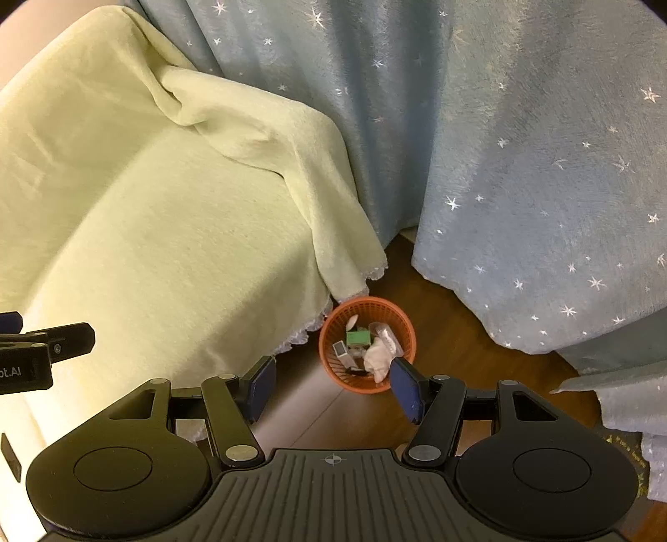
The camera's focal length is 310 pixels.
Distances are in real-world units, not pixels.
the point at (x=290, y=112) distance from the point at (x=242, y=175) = 0.241 metres
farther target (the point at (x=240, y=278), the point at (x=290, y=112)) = the point at (x=240, y=278)
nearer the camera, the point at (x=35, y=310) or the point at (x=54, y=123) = the point at (x=54, y=123)
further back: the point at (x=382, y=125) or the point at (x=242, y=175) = the point at (x=242, y=175)
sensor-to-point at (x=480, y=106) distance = 0.252 metres
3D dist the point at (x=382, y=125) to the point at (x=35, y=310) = 0.858 metres
